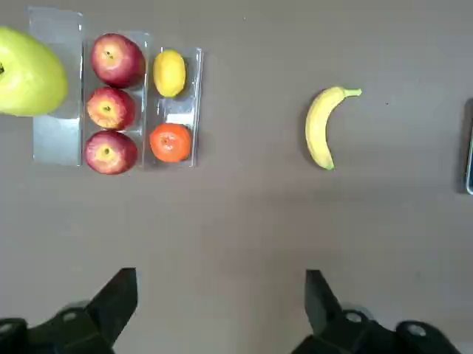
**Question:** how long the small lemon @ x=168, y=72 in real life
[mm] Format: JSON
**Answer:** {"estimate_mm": 84}

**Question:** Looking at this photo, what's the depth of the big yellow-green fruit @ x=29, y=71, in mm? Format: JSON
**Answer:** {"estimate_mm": 369}

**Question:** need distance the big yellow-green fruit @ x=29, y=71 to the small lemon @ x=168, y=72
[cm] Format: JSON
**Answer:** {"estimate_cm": 21.1}

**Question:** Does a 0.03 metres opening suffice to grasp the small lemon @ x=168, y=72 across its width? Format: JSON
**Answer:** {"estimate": false}

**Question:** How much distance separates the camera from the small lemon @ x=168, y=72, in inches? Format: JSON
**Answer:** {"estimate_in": 20.1}

